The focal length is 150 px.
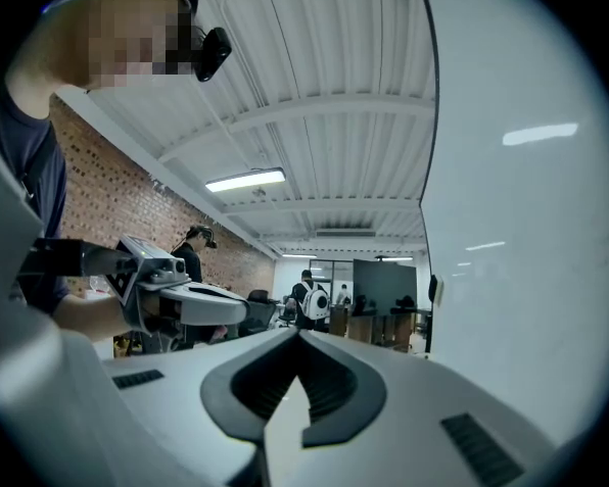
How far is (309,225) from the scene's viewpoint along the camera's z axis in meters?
4.028

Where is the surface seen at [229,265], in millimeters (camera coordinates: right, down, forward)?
(-1812, 539, 3465)

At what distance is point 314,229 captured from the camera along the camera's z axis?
4260 millimetres

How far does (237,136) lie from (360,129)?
4.829 feet

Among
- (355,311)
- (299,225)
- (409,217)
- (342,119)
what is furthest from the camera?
(299,225)

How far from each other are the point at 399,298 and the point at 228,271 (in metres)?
3.514

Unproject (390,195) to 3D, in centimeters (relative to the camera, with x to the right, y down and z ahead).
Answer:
(156.6, -87.4, 256.4)

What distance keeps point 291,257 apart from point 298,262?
305 millimetres

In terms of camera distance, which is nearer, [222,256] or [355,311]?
[355,311]

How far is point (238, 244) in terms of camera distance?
3855 mm

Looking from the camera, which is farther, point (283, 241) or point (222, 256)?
point (283, 241)

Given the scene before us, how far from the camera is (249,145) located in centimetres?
177.9

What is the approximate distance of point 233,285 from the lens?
3.581m

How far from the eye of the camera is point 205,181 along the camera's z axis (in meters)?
2.437

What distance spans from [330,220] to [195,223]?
2911 mm

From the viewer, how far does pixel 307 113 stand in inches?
47.82

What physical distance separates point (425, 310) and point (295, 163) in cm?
565.0

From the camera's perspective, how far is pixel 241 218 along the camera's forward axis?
3877 millimetres

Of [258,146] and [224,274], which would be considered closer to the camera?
[258,146]

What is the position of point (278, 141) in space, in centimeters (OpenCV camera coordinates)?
(-31.4, -128.5, 172.8)

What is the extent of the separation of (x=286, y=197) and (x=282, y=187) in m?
0.310

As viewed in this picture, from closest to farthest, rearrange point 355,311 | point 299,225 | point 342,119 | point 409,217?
point 342,119 → point 355,311 → point 409,217 → point 299,225

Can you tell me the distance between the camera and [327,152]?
186.2 cm
